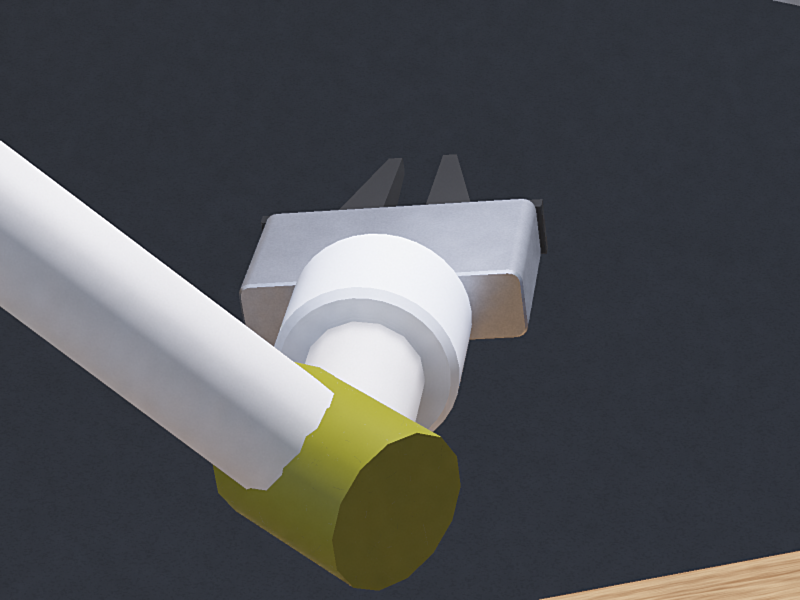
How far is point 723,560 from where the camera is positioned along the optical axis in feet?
8.381

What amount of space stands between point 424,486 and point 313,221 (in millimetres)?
196

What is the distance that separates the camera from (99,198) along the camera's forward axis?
325.8 centimetres

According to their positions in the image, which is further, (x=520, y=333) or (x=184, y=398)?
(x=520, y=333)

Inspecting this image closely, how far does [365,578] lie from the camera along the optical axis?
2.865ft

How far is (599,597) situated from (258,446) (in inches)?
15.60

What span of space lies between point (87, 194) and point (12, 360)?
46.8 centimetres

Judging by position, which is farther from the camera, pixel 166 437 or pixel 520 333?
pixel 166 437

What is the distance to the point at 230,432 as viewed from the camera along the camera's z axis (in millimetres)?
866

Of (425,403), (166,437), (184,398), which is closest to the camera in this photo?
(184,398)

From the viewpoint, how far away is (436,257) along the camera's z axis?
0.977 m

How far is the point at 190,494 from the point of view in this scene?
2.606 metres

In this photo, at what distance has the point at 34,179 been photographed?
0.861 metres

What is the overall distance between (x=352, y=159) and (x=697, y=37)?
30.18 inches

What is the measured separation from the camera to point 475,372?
113.72 inches

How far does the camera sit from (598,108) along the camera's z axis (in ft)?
11.976

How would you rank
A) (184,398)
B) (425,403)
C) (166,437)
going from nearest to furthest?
(184,398), (425,403), (166,437)

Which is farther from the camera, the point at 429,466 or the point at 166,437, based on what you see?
the point at 166,437

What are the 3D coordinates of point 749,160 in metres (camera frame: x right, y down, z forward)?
(0.475, -0.190, 3.509)

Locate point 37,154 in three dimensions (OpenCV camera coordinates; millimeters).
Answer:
(-474, -190, 3373)

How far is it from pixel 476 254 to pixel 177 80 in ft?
8.816

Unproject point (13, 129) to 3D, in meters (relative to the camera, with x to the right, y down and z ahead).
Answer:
(-0.516, -0.228, 3.445)
